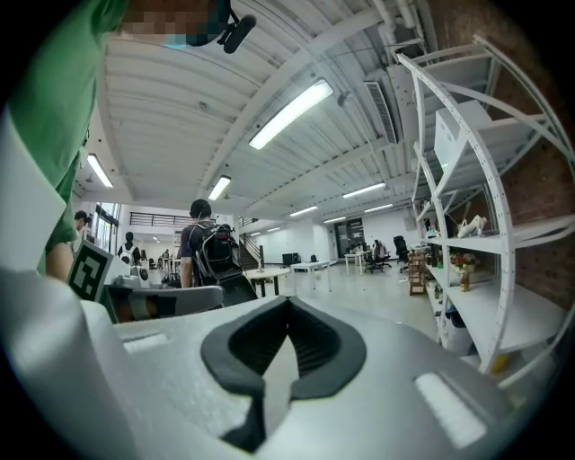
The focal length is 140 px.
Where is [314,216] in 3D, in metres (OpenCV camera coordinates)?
(0.995, -0.497, 4.977)

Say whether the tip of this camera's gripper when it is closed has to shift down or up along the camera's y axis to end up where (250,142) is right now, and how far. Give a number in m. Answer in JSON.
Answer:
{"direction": "up", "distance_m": 1.203}

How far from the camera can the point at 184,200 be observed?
366.8cm

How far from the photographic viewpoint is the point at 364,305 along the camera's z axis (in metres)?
2.031

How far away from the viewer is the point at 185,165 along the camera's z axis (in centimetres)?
223.3

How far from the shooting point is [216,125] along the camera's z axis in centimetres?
156.1

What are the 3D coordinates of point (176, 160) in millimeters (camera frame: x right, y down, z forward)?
(-2169, -1342, 2016)

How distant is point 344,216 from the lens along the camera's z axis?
496.6cm

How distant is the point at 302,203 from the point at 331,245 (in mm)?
2002

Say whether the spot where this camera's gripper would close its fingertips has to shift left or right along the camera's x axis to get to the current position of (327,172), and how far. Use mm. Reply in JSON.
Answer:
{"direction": "right", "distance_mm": 854}

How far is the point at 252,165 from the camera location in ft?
8.759

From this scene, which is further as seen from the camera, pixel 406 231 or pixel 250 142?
pixel 406 231

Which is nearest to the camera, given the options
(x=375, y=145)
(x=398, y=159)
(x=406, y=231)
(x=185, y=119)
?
(x=185, y=119)

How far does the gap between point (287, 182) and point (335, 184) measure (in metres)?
1.458

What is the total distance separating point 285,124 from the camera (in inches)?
52.73

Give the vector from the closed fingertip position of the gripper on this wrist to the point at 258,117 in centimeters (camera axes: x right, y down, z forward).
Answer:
(-40.3, -159.3, 141.6)

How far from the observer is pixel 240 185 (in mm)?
3389

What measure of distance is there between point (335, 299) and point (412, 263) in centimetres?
172.2

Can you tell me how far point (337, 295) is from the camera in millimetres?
2774

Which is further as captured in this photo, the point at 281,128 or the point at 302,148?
the point at 302,148

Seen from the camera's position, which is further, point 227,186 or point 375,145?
point 227,186

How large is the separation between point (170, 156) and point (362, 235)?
19.959 ft

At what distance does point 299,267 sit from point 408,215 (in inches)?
181.76

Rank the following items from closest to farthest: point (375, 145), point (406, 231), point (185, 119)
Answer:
point (185, 119)
point (375, 145)
point (406, 231)

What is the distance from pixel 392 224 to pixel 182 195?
7.136m

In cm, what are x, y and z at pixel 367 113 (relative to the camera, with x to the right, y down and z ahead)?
(120.4, -175.1, 149.3)

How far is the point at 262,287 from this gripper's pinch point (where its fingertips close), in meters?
2.750
